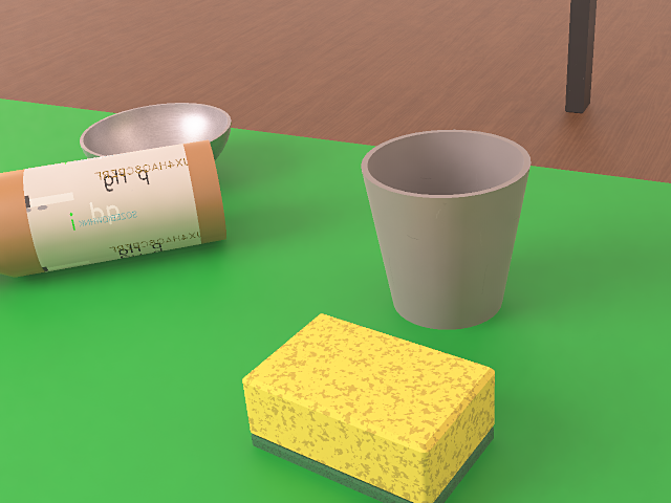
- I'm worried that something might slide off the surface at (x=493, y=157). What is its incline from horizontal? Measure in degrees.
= 81
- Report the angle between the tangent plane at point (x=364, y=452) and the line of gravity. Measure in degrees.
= 0
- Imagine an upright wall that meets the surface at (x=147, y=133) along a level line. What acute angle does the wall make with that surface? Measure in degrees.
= 37
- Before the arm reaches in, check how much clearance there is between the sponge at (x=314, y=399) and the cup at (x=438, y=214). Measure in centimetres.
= 5.0
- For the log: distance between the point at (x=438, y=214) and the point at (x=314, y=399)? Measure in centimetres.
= 10.6
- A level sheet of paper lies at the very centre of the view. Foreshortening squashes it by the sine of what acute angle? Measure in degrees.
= 29
